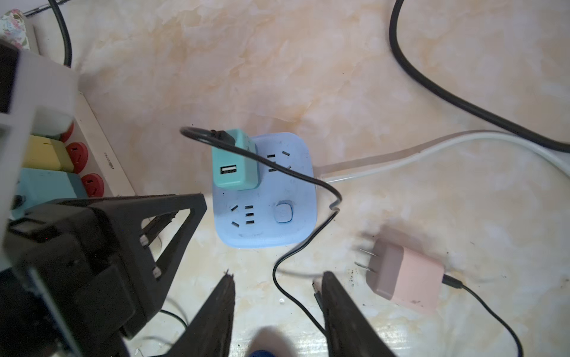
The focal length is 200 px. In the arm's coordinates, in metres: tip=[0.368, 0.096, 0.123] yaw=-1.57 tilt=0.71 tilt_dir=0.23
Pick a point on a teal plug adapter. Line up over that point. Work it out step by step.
Teal plug adapter: pixel (236, 171)
Where the gripper would land: (299, 251)
Offset right in the picture ≈ -0.038 m
Offset up in the picture ≈ 0.060 m
Picture right, in the arm's axes = (cos(yaw), sin(yaw)) = (cos(-1.57), sin(-1.57)) = (0.001, -1.000)
Picture up, in the arm's axes = (-sin(yaw), cos(yaw)) = (1.000, 0.001)
Move = offset right × picture right + offset up × picture up = -0.038 × (0.001, -1.000) + 0.060 × (1.000, 0.001) = (0.060, 0.038) m
Goal = tip + move = (0.368, 0.096) + (0.060, 0.038) = (0.428, 0.134) m
Distance to move = √(0.060² + 0.038²) = 0.071 m
Lined up before moving (within 0.02 m)? 0.071 ≥ 0.02, so no
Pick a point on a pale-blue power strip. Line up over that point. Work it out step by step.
Pale-blue power strip: pixel (266, 216)
Where the gripper would land: (299, 251)
Offset right in the picture ≈ -0.027 m
Offset up in the picture ≈ 0.031 m
Picture right, in the arm's axes = (cos(yaw), sin(yaw)) = (cos(-1.57), sin(-1.57)) = (0.001, -1.000)
Picture up, in the arm's axes = (-sin(yaw), cos(yaw)) = (1.000, 0.001)
Move = offset right × picture right + offset up × picture up = -0.027 × (0.001, -1.000) + 0.031 × (1.000, 0.001) = (0.031, 0.027) m
Goal = tip + move = (0.368, 0.096) + (0.031, 0.027) = (0.399, 0.123) m
Distance to move = √(0.031² + 0.027²) = 0.041 m
Lined up before moving (within 0.02 m)? 0.041 ≥ 0.02, so no
